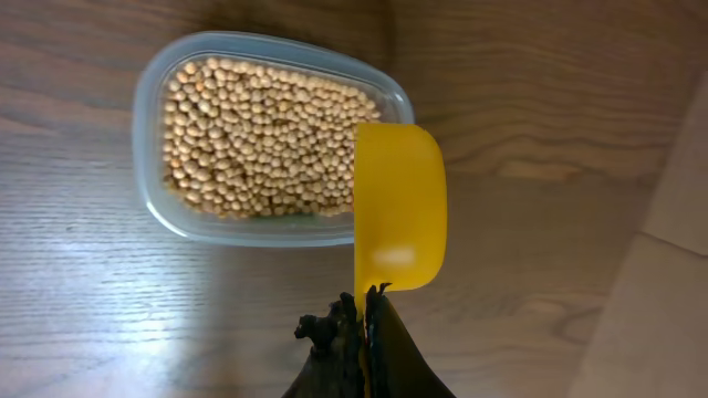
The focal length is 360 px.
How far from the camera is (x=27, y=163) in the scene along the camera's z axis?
0.226 meters

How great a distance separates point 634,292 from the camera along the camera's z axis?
54.7cm

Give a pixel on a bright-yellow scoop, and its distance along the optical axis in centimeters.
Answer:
(398, 208), 10.4 centimeters

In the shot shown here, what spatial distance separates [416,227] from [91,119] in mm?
233

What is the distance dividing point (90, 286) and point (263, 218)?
0.493ft

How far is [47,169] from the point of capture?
231 mm

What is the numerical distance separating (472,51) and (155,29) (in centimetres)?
24.7

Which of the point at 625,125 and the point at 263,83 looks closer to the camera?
the point at 263,83

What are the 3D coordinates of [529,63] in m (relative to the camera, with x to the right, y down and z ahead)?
(0.169, -0.127, 0.338)

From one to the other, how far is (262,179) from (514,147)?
263 millimetres

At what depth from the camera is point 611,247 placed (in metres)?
0.483

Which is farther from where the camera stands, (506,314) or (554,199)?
(506,314)

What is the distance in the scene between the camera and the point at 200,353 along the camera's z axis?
31.7 centimetres

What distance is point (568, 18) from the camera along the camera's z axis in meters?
0.336

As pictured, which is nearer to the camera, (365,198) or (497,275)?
(365,198)

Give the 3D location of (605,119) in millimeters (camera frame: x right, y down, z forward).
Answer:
(286, -86, 398)

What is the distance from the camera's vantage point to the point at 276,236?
0.746ft

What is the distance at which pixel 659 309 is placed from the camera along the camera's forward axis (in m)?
0.594
